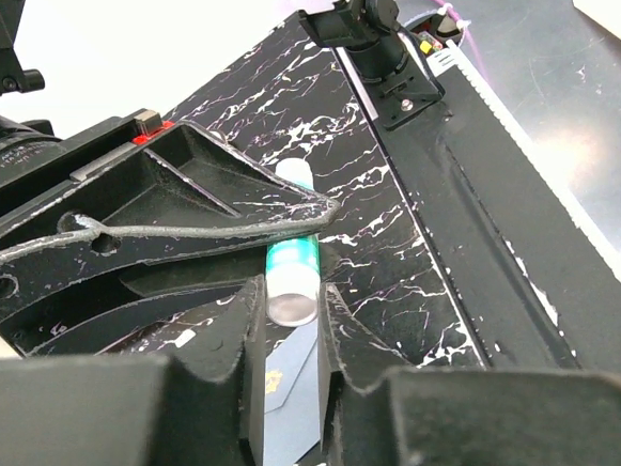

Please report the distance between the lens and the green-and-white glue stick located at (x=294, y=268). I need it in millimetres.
138 millimetres

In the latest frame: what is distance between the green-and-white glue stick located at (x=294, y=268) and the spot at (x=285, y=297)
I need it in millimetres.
10 millimetres

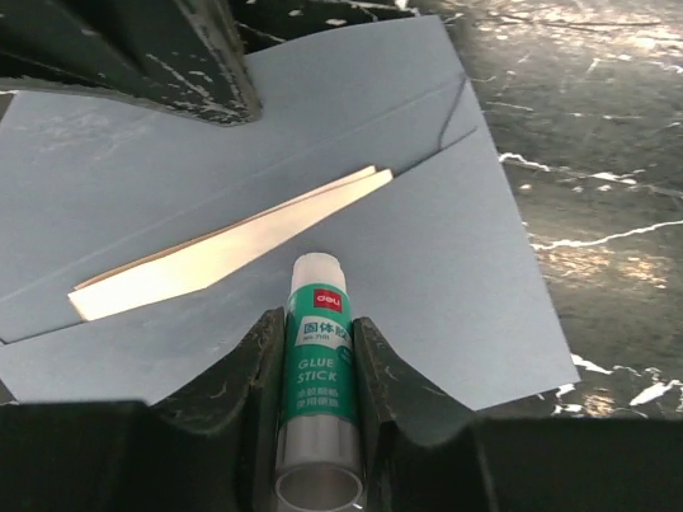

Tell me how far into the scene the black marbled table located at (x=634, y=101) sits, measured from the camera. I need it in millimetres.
138 millimetres

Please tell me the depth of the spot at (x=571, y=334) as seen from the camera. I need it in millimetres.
167 millimetres

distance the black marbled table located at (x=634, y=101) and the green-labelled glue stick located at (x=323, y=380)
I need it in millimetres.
115 millimetres

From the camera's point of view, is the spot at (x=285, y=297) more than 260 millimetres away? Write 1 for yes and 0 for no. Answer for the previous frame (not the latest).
0

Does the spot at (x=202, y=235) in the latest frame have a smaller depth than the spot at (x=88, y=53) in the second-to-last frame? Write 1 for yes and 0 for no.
1

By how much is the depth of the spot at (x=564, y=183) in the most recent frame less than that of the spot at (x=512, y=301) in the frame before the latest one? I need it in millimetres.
223 millimetres

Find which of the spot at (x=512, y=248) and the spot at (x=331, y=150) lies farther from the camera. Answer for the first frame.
the spot at (x=331, y=150)

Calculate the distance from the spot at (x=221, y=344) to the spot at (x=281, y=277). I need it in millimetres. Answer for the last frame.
39 millimetres

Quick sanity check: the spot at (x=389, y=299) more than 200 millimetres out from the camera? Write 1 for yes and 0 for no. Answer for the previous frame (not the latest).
1

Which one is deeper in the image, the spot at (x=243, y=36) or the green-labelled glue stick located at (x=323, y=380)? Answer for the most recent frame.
the spot at (x=243, y=36)

